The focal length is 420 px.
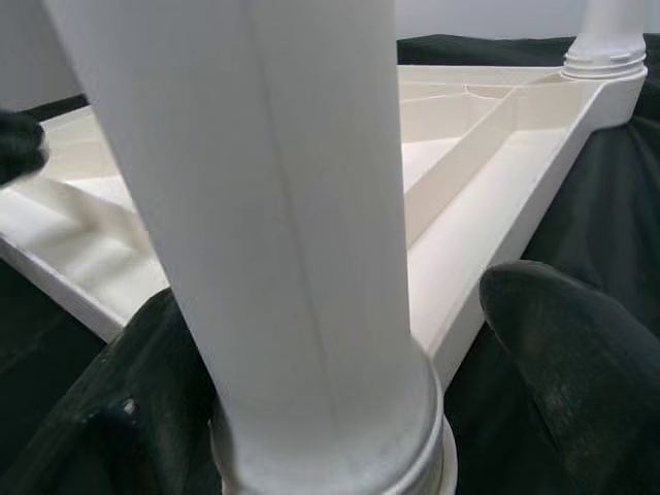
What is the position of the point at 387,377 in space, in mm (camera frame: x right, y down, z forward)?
(9, 21, 67)

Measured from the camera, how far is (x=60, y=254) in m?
0.230

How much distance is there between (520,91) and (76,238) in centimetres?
29.1

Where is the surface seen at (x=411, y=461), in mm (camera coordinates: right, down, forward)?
(14, 35, 69)

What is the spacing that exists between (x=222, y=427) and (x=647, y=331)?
0.069 metres

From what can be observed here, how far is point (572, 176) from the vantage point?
23.4 cm

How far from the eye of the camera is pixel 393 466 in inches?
2.62

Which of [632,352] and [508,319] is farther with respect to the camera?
[508,319]

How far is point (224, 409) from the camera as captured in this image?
0.069 meters

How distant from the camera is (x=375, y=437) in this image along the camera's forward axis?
0.067 m

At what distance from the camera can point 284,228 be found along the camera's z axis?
0.172 feet

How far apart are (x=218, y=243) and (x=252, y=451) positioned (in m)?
0.037

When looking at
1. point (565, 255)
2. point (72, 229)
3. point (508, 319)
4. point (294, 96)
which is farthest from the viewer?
point (72, 229)

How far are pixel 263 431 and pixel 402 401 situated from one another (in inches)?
0.92

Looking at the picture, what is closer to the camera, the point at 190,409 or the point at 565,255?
the point at 190,409

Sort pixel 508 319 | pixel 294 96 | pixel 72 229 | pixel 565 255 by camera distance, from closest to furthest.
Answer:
pixel 294 96 → pixel 508 319 → pixel 565 255 → pixel 72 229

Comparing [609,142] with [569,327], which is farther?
[609,142]

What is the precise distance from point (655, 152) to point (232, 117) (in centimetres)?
29.3

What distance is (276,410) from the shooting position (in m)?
0.063

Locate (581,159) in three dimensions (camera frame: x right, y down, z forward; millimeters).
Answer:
(152, -51, 250)

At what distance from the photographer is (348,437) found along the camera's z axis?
2.55 inches

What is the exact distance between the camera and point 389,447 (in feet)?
0.222
